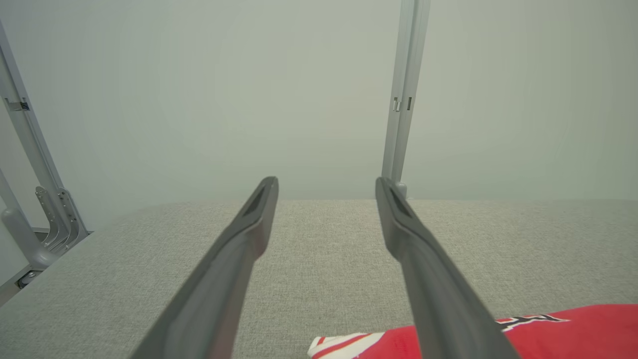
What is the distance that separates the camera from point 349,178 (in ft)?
2.378

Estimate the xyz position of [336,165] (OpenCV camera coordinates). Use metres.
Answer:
(0.050, -0.010, 0.708)

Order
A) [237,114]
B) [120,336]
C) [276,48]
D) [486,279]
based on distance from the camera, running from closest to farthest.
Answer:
[120,336], [486,279], [276,48], [237,114]

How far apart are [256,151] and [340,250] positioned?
0.463m

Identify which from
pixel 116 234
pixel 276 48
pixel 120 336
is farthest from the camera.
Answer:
pixel 276 48

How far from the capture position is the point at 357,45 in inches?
22.99

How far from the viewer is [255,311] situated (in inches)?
8.84

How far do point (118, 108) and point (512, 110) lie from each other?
1.068 meters

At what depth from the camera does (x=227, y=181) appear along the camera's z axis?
72.2 cm

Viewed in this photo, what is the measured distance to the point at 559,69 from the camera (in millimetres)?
615

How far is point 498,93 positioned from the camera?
641 millimetres

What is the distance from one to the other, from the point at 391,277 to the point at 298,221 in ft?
0.504

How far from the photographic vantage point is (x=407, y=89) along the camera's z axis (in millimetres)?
636

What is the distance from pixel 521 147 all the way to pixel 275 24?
764mm

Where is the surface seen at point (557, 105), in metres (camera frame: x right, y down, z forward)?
(0.663, -0.176, 0.653)

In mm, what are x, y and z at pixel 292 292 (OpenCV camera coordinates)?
(-27, 125, 243)

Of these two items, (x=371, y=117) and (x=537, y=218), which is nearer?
(x=537, y=218)

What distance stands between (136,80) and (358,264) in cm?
69.0

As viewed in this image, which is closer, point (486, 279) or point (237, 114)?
point (486, 279)

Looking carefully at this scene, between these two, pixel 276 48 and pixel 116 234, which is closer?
pixel 116 234

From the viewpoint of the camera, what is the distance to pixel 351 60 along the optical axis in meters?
0.598

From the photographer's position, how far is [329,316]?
0.220 metres

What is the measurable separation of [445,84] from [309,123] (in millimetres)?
370
